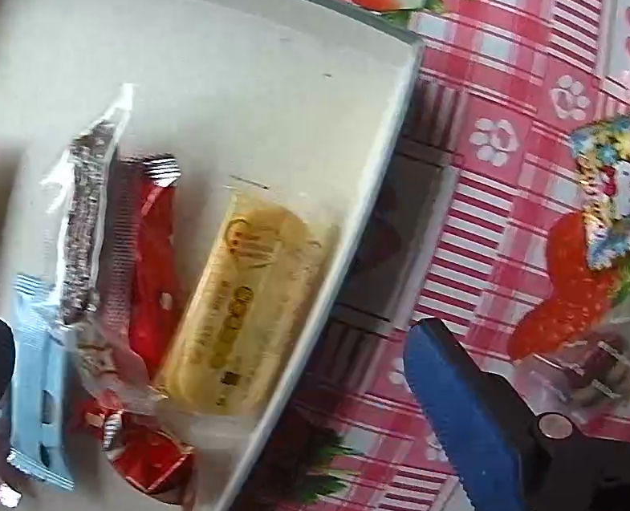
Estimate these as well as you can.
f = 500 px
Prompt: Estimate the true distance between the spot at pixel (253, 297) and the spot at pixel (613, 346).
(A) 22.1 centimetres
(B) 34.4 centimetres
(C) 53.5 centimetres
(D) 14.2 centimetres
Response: (D) 14.2 centimetres

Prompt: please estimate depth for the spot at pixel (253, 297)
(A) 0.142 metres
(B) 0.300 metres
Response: (A) 0.142 metres

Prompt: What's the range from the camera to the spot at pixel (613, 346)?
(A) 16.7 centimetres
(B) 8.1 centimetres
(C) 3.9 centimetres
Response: (A) 16.7 centimetres

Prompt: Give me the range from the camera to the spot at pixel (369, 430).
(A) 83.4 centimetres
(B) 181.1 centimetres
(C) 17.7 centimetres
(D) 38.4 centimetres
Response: (C) 17.7 centimetres

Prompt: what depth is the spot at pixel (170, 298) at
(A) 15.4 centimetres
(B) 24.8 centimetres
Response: (A) 15.4 centimetres

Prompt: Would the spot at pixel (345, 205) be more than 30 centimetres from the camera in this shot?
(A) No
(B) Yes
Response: (A) No

